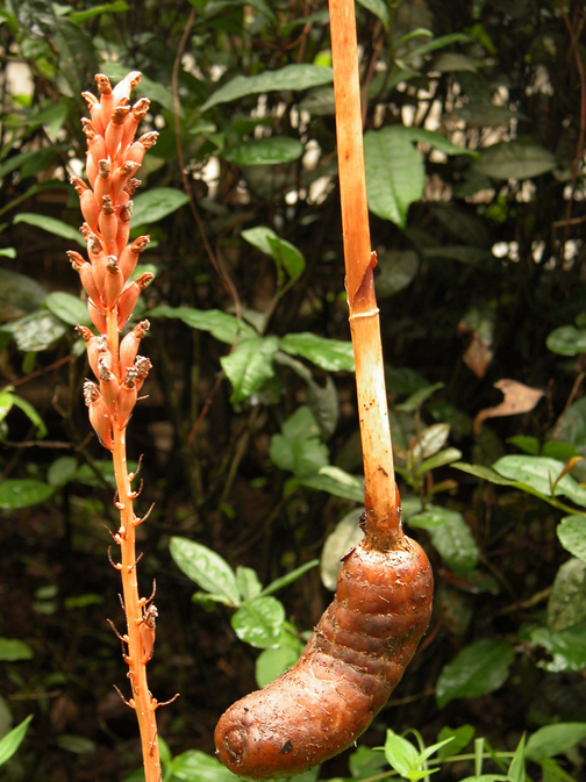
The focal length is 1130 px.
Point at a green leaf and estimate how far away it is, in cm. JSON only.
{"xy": [271, 83], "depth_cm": 69.5}
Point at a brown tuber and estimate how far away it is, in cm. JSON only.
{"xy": [337, 665], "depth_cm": 42.5}
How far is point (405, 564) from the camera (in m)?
0.424
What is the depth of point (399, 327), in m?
0.903
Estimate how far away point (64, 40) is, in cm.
70.2
